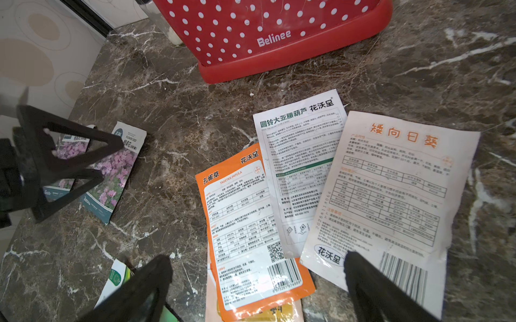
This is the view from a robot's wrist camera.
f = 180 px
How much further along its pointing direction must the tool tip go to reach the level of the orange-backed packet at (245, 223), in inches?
About 3.9 in.
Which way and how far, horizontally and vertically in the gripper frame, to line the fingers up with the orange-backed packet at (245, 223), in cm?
Left 1.5 cm; down 7.2 cm.
